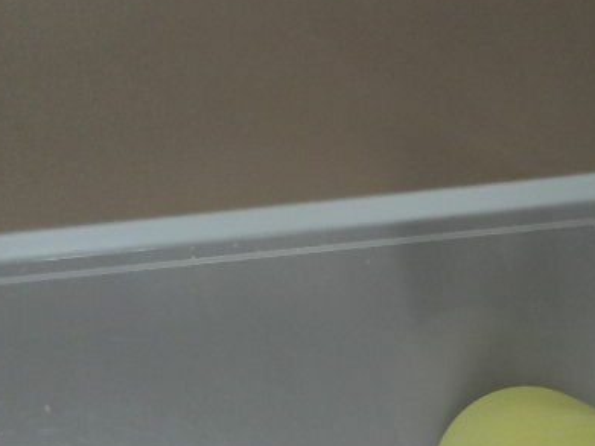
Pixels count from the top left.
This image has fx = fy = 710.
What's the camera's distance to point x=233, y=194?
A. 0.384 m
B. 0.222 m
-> B
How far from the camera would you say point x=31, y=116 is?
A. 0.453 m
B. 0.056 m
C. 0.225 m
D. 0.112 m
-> C
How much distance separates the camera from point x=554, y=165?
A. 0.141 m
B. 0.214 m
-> B
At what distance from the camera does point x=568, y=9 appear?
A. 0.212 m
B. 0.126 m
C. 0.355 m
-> A
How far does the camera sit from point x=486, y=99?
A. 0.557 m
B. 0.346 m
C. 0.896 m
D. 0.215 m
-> D
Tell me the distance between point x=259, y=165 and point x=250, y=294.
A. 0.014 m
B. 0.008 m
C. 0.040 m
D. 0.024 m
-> C
